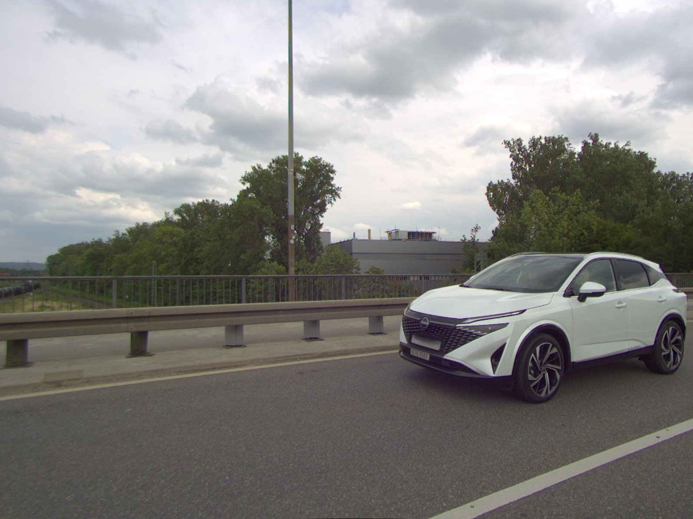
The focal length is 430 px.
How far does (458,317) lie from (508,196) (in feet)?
260

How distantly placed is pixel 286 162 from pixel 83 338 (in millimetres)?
5577

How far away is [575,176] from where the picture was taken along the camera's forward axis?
215 feet

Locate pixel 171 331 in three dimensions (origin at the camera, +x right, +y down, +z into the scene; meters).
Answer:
(-3.07, 1.21, 7.56)

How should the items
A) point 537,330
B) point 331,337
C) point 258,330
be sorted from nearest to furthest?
point 537,330, point 331,337, point 258,330

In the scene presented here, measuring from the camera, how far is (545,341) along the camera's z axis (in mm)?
4559

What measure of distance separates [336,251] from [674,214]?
41.5m

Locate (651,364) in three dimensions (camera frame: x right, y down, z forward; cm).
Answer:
(430, 143, 590)

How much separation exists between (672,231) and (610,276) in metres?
54.0

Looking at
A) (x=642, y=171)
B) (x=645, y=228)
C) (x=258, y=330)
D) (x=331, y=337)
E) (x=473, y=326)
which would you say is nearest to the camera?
(x=473, y=326)

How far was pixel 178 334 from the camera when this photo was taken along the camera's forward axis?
719 cm

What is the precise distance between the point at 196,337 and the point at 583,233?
174ft

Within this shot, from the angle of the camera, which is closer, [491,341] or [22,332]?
[491,341]

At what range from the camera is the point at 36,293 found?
24.9 ft

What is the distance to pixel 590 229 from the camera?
49.4 m

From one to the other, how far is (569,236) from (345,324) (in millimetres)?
47611

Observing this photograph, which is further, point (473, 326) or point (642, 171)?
point (642, 171)

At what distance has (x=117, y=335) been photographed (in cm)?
714

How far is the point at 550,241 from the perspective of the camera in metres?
50.7

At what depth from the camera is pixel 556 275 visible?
6453 millimetres

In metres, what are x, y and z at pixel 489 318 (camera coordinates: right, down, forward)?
(1.60, 0.64, 4.70)

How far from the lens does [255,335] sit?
7175 millimetres

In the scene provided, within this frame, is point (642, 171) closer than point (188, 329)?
No
